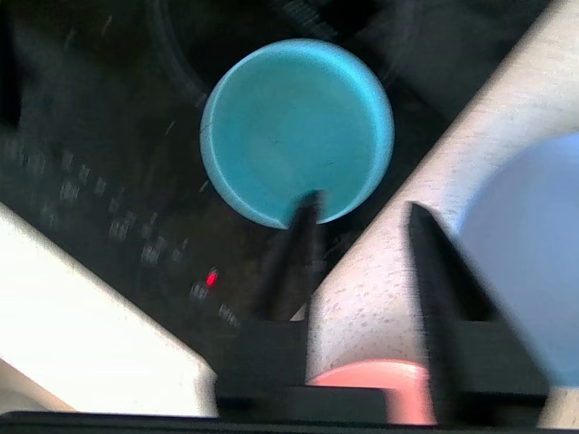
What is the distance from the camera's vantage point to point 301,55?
257 mm

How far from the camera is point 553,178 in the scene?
28.2cm

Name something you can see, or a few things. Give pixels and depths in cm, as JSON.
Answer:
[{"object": "black hob", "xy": [89, 181], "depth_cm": 30.9}, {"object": "speckled counter", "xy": [373, 284], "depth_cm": 30.5}, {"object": "teal-blue round bowl", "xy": [294, 129], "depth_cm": 28.4}]

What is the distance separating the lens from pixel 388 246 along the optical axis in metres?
0.302

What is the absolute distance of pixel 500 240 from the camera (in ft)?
0.944

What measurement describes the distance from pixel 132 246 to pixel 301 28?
20.8 cm

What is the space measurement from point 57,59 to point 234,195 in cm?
16.5

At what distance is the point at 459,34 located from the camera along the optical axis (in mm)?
284

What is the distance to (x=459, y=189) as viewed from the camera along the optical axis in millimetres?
293

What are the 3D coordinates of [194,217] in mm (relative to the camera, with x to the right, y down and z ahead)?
(-71, 0, 307)

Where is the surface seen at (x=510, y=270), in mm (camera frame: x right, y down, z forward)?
(175, 43, 294)

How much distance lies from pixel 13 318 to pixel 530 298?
40.9 centimetres

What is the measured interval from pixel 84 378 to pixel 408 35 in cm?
36.7

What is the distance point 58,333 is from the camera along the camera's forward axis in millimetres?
324

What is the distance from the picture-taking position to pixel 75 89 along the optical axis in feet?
0.991
